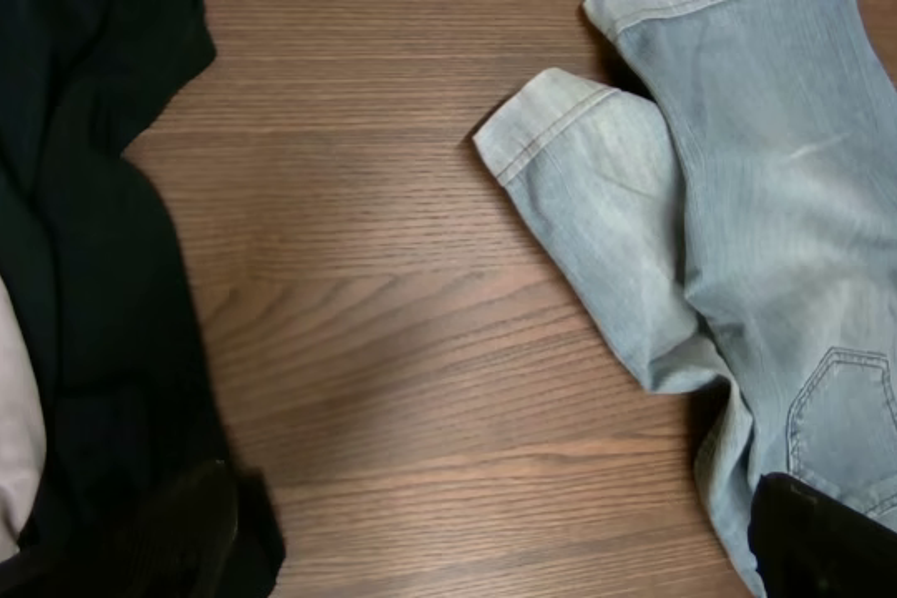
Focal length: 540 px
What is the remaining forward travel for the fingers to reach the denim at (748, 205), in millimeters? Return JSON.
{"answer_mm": 310}
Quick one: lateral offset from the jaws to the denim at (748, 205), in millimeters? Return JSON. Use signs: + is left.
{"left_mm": -182}
